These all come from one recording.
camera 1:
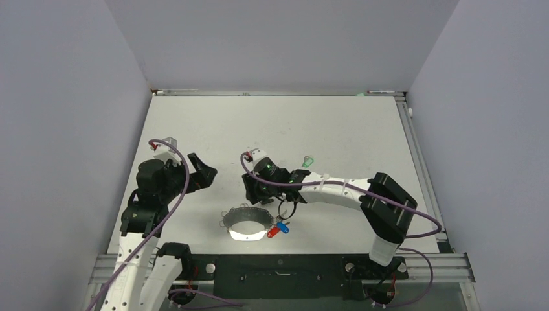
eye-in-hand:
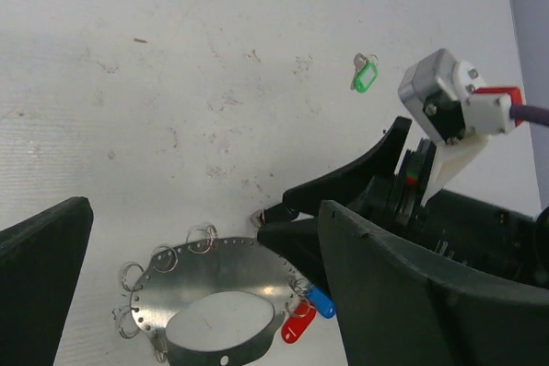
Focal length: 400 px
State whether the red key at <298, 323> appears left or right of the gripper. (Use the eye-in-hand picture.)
right
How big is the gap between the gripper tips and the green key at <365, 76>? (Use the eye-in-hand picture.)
42.2 centimetres
